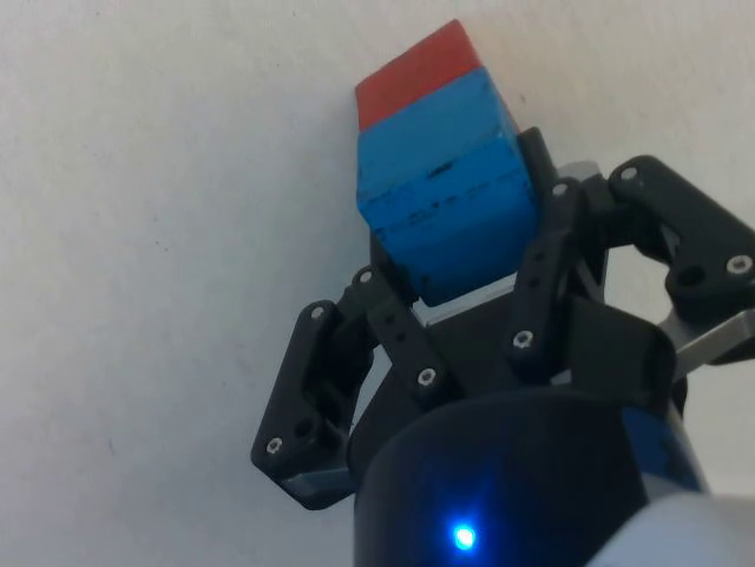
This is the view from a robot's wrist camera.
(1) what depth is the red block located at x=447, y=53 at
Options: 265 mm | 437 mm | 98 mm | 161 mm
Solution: 265 mm
